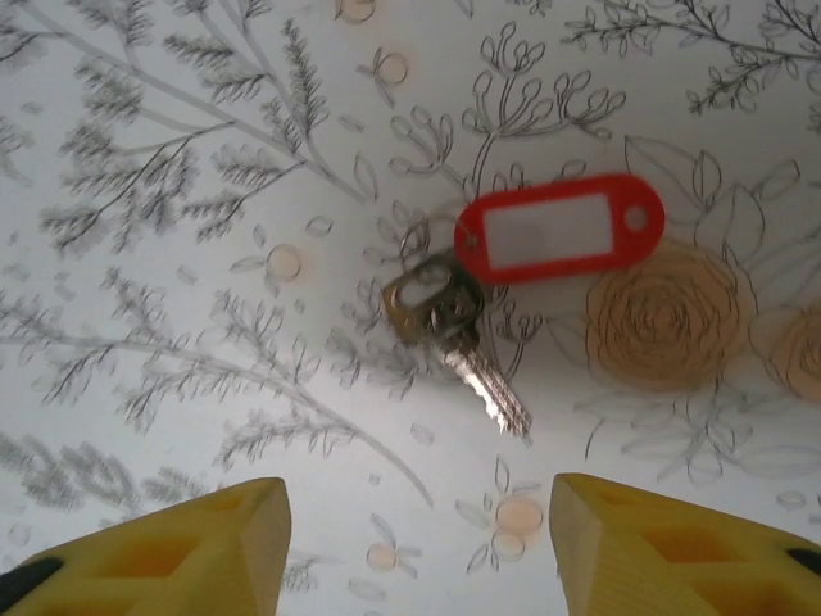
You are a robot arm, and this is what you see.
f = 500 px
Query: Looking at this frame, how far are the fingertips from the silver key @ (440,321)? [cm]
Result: About 5 centimeters from the silver key @ (440,321).
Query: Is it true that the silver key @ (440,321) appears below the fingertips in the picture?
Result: No.
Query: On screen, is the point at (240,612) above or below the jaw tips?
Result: The point at (240,612) appears below the jaw tips in the 2D image.
